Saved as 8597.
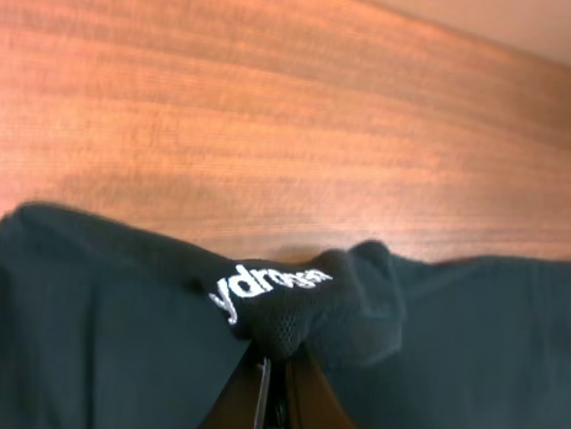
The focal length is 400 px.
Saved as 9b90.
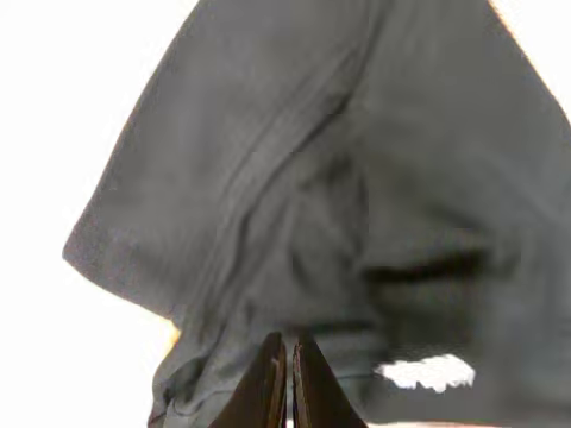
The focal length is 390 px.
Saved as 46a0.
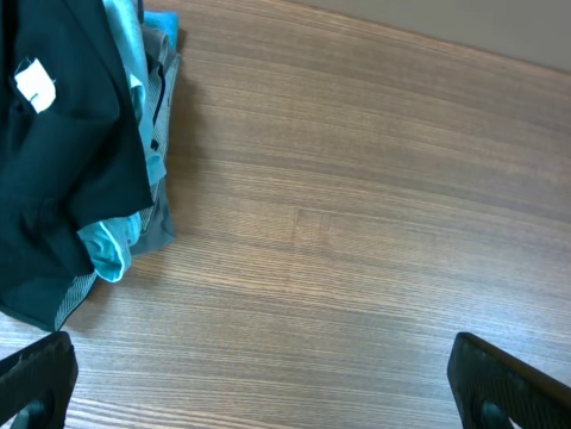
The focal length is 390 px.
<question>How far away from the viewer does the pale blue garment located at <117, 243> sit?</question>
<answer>approximately 0.30 metres</answer>
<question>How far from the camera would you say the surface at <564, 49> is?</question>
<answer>approximately 0.54 metres</answer>
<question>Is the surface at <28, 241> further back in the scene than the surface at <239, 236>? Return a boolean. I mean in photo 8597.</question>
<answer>false</answer>
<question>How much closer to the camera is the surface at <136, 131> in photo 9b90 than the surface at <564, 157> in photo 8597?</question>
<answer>0.31 metres</answer>
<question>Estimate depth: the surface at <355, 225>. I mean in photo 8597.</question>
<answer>approximately 0.29 metres</answer>
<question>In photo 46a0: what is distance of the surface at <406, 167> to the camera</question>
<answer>approximately 0.48 metres</answer>
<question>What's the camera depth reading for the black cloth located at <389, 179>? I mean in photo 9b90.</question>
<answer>approximately 0.20 metres</answer>
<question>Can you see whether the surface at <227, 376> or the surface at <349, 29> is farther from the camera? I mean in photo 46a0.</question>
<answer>the surface at <349, 29></answer>
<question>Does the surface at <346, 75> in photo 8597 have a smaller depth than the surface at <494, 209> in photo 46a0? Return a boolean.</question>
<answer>true</answer>
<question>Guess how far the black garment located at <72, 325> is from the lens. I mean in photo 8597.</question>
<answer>approximately 0.19 metres</answer>
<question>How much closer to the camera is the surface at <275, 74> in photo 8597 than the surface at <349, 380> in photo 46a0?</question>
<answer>0.11 metres</answer>
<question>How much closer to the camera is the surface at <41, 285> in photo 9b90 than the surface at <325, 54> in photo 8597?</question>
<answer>0.14 metres</answer>
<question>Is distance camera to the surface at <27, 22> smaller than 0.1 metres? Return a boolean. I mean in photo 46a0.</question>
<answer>false</answer>
